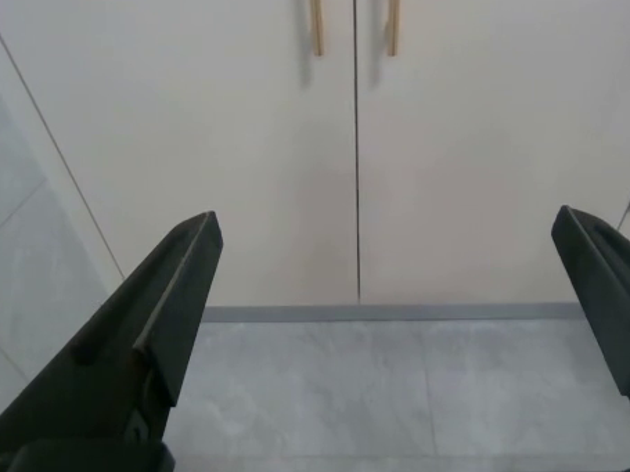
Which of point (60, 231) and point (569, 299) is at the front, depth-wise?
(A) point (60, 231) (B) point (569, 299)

(A)

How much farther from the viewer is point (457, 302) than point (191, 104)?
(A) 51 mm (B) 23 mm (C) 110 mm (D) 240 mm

(D)

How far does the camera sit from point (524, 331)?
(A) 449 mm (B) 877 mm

(B)

